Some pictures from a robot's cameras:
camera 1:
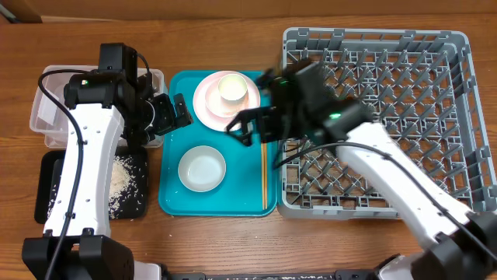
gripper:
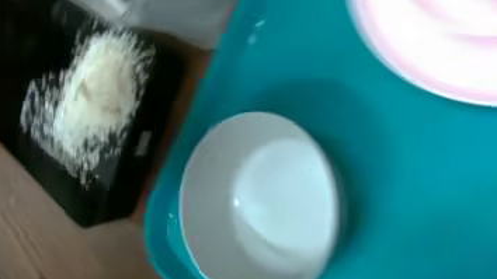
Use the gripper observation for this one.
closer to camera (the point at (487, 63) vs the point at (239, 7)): The point at (487, 63)
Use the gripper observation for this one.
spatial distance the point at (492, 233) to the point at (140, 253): 28.7 cm
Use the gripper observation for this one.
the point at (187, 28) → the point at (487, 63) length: 23.6 cm
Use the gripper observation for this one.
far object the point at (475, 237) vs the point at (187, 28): The point at (187, 28)
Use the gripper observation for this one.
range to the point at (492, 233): 25.0 cm
